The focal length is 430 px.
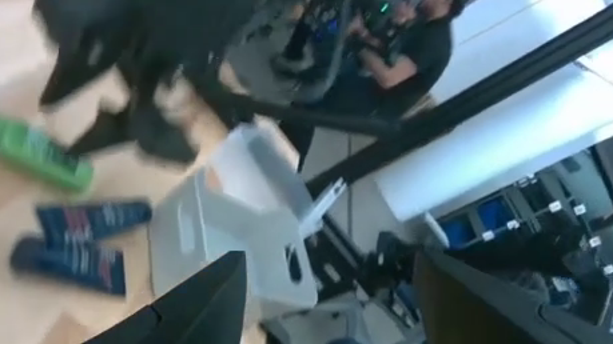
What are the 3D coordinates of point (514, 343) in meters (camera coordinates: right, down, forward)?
(0.032, 0.027, 0.067)

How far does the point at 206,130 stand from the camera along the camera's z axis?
0.671 meters

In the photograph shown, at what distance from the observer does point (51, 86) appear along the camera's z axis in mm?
354

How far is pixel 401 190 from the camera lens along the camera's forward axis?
4.318 m

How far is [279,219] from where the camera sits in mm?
592

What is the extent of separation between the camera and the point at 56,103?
0.369 metres

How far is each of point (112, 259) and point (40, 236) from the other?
0.065 meters

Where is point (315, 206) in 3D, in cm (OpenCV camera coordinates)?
(1.5, 5.7, 72.0)

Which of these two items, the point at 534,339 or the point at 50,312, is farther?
the point at 50,312

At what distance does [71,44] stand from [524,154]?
4354 millimetres

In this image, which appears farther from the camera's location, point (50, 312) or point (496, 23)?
point (496, 23)

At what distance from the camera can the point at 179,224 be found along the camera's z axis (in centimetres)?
42.8

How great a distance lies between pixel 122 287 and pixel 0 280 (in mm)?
102

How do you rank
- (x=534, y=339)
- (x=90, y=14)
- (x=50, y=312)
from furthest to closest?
(x=50, y=312), (x=90, y=14), (x=534, y=339)

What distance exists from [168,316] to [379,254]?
859 mm

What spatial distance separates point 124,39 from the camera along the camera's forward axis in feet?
0.926

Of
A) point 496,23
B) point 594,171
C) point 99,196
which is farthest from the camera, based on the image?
point 594,171

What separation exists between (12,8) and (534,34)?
15.287ft

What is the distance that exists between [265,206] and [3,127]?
37.1 cm

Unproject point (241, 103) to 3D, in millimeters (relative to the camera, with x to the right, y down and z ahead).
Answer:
(-109, -114, 722)

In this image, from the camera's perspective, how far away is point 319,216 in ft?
2.357

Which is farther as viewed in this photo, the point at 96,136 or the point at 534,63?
the point at 534,63

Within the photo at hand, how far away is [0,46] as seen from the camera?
414 millimetres
